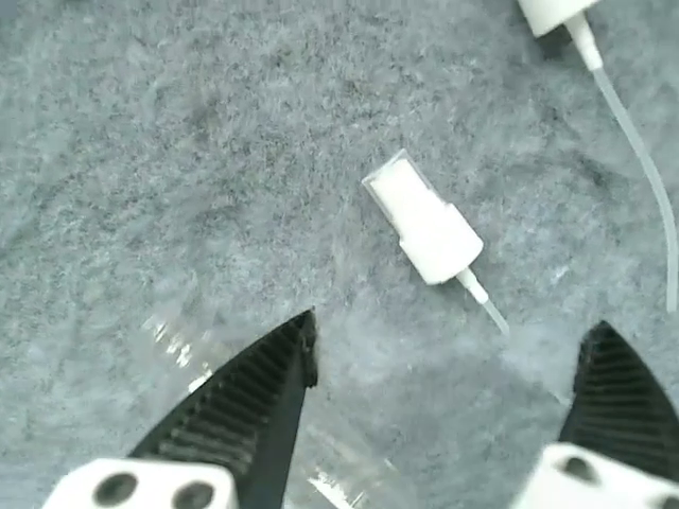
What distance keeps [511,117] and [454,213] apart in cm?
3.8

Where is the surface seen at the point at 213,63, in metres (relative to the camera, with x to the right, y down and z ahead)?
(-0.041, -0.062, 0.156)

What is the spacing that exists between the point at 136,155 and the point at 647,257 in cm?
18.1

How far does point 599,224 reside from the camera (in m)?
0.17

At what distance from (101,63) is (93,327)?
92mm

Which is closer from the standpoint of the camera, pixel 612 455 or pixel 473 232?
pixel 612 455

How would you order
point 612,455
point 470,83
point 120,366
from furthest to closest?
point 120,366 > point 470,83 > point 612,455

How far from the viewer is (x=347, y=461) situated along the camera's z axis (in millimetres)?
190

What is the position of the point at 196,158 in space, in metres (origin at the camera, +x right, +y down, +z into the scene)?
(-0.048, -0.032, 0.163)

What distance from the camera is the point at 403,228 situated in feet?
0.51

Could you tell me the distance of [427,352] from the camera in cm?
17.9

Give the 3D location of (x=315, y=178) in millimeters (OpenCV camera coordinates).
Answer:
(-8, -26, 164)

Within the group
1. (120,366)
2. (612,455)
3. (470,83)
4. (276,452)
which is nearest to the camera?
(612,455)

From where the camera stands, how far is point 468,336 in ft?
0.58

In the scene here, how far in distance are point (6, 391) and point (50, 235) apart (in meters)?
0.07

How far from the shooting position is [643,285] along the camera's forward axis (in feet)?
0.56

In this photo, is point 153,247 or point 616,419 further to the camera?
point 153,247

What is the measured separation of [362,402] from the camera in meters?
0.18

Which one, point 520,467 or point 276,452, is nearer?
point 276,452

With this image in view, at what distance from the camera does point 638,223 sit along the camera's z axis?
167 millimetres

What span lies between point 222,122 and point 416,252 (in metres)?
0.08

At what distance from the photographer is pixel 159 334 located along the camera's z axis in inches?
6.99

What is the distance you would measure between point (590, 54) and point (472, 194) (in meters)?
0.05
